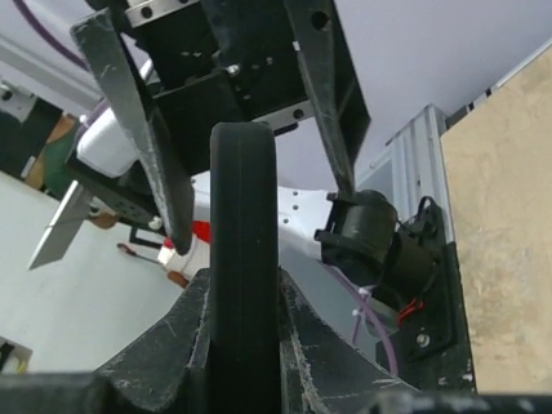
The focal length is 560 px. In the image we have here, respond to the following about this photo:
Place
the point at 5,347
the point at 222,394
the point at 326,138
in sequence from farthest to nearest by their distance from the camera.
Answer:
the point at 5,347 → the point at 326,138 → the point at 222,394

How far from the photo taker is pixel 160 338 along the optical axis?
0.314ft

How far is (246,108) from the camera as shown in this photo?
29.7 cm

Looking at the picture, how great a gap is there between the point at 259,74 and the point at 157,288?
3.003 meters

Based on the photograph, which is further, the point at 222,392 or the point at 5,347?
the point at 5,347

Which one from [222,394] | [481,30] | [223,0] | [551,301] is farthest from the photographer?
[481,30]

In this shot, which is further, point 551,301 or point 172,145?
point 551,301

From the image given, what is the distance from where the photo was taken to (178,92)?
11.27 inches

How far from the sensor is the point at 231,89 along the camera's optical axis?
0.288 meters

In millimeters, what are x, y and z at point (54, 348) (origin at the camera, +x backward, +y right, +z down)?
(-2661, -1075, 688)

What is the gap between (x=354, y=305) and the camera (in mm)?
750

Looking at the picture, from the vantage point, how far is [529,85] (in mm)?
675

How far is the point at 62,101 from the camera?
0.909 meters

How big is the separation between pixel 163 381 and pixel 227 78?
0.747ft

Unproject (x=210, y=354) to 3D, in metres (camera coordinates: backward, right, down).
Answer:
(-0.094, -0.011, 0.025)

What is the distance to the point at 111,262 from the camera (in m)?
3.097

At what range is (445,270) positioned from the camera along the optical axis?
2.082 ft

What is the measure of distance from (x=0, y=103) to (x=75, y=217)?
12.55 inches

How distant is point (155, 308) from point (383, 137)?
2431 mm

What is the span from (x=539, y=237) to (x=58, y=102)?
0.777 m

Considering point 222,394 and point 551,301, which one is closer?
point 222,394

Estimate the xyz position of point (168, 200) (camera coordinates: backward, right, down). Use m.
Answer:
(-0.243, -0.047, -0.003)

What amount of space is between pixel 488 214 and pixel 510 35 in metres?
0.270
